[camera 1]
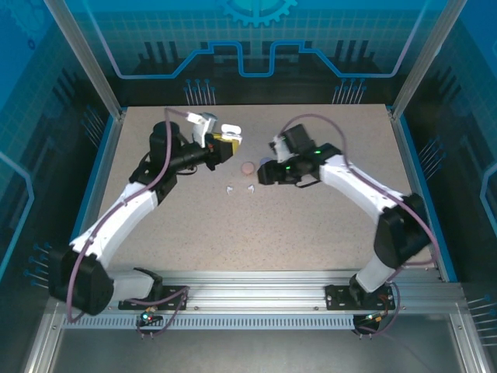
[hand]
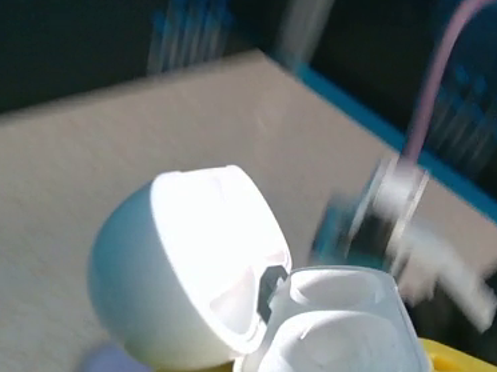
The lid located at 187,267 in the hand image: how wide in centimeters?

2.3 cm.

